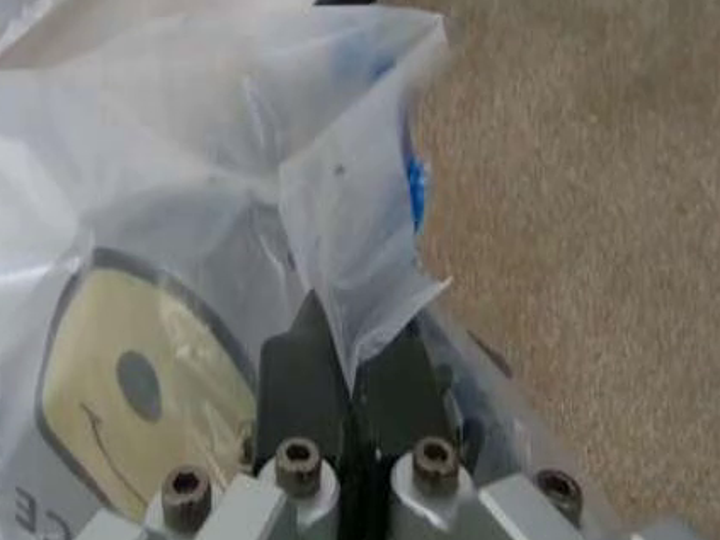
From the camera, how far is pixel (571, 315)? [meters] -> 0.445 m
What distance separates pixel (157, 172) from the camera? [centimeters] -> 17.1 cm
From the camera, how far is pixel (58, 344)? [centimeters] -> 16.1 cm
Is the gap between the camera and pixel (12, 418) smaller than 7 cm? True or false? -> False
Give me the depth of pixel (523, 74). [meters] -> 0.515 m
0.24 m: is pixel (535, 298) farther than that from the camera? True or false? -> True
